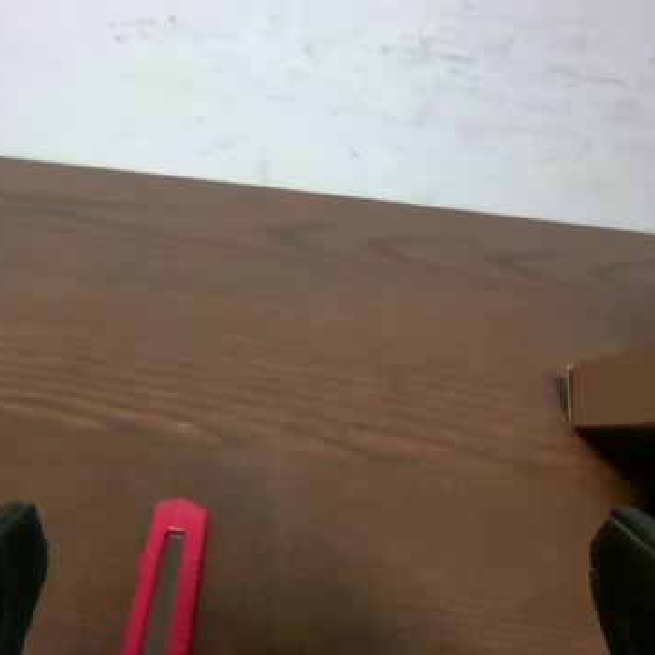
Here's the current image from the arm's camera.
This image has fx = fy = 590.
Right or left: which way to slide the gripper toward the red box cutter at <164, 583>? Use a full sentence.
The side of the gripper that the red box cutter at <164, 583> is on is the left.
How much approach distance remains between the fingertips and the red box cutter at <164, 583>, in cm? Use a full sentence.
The gripper's remaining advance to be level with the red box cutter at <164, 583> is 10.1 cm.
